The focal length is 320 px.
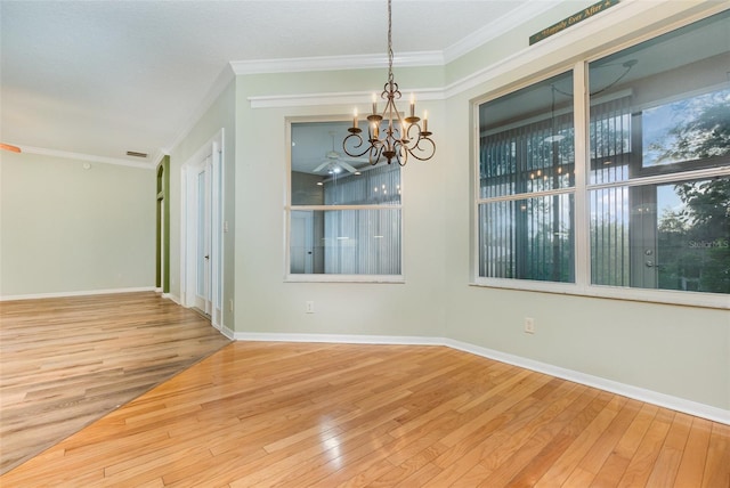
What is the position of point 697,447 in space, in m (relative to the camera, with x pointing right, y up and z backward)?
(1.69, -1.04, -1.65)

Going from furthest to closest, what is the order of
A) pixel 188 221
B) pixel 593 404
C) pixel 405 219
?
1. pixel 188 221
2. pixel 405 219
3. pixel 593 404

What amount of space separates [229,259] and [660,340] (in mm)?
3761

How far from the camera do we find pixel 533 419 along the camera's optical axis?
6.29ft

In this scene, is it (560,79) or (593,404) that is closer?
(593,404)

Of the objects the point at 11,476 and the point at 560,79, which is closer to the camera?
the point at 11,476

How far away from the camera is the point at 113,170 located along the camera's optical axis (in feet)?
22.6

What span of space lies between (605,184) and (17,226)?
8.91 meters

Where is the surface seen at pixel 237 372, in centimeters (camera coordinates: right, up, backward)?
(-102, -103, -261)

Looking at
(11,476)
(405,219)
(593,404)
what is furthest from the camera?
(405,219)

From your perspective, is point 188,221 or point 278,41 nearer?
point 278,41

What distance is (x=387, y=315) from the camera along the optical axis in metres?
3.37

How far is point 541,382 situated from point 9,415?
3496 mm

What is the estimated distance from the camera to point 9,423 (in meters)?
1.87

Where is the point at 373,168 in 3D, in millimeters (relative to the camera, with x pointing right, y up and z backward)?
(92, 818, -3504)

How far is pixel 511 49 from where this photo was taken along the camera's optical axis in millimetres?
2826

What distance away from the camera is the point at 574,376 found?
245cm

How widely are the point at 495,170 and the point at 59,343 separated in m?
4.75

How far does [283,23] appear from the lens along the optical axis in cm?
284

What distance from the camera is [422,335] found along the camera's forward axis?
131 inches

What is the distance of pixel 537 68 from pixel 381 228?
196 cm

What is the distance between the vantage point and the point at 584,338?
241 cm

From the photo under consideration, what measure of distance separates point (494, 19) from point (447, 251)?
2.09m
